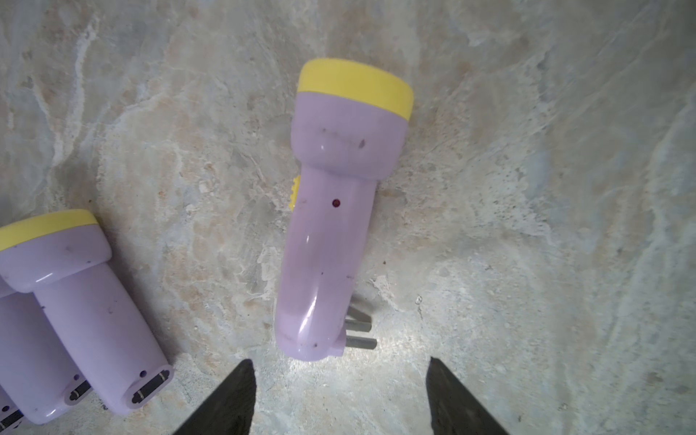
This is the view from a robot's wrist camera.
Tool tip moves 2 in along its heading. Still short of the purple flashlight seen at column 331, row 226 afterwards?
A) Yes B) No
B)

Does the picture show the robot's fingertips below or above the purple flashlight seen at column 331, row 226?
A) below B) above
A)

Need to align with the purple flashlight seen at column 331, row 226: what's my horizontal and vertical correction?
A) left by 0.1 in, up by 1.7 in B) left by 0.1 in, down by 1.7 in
A)

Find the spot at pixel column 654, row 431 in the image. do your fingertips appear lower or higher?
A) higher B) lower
A)

